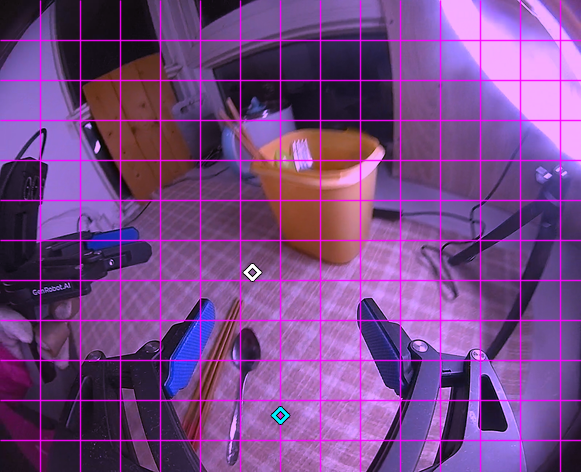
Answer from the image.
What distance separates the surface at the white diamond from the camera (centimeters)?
31.4
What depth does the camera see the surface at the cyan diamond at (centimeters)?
17.2
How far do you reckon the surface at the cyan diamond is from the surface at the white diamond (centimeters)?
19.6
